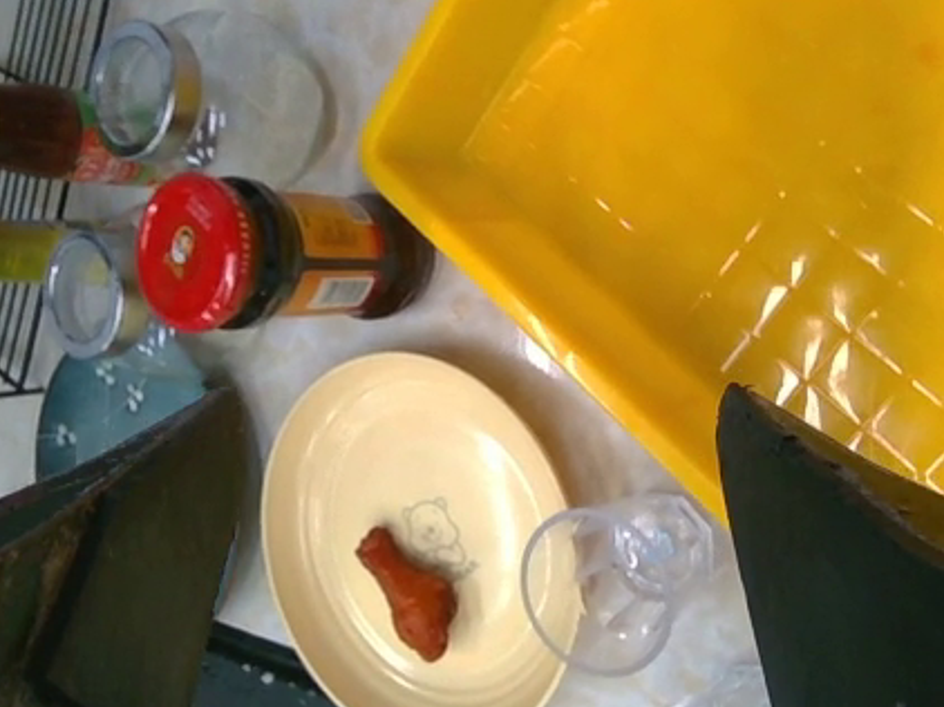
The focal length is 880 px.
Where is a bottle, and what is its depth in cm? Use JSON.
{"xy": [209, 90], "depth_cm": 42.3}
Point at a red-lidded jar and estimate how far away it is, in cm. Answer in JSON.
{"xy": [233, 256], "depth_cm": 34.5}
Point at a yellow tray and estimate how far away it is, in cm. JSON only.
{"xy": [806, 90], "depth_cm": 35.6}
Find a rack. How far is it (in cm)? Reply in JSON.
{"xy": [30, 23], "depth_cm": 64.4}
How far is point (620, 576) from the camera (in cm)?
39.3
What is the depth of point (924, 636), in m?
0.078
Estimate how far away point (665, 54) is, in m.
0.388
